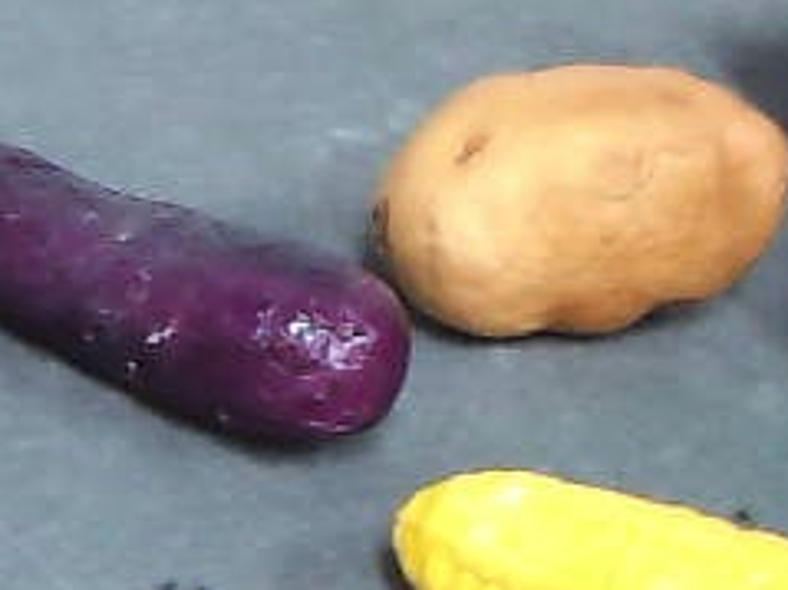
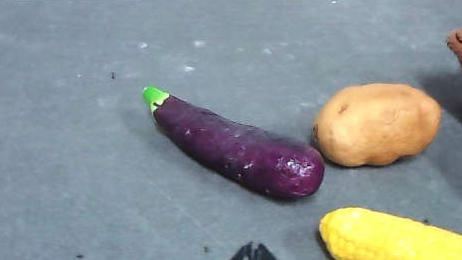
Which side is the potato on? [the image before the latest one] Right.
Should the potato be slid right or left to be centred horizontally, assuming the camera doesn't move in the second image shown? Left.
